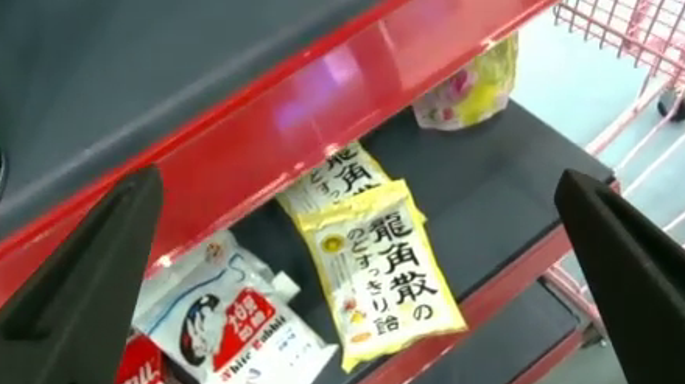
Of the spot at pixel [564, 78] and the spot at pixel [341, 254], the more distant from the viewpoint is the spot at pixel [564, 78].
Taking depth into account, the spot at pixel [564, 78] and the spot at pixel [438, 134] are 0.763 m apart.
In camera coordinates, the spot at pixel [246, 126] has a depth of 0.188 m.
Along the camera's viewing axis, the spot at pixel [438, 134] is 0.673 m out.
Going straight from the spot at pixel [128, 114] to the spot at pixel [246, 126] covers 0.041 m.
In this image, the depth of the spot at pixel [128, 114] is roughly 0.180 m.
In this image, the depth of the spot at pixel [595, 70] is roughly 1.278 m.
